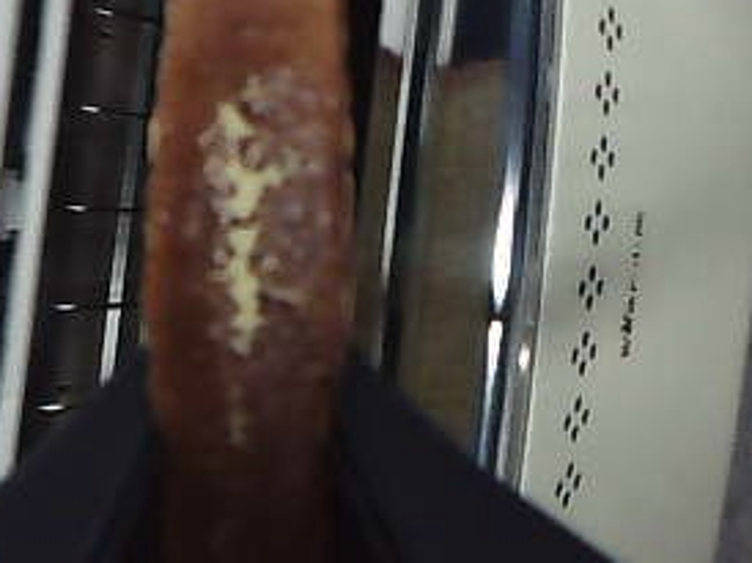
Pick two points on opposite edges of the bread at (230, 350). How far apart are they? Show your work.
Actual size ~ 1.6 cm
Endpoints: (152, 350), (344, 350)
Size in pixels = 344 - 152 = 192 px
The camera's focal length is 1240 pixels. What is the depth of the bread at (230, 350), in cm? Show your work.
Distance = focal length * actual size / size in pixels = 1240 * 1.6 / 192 = 10.3 cm
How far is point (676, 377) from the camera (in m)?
0.31
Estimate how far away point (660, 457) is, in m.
0.31
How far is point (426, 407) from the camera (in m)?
0.24
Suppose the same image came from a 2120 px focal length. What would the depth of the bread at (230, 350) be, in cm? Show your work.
Distance = focal length * actual size / size in pixels = 2120 * 1.6 / 192 = 17.7 cm
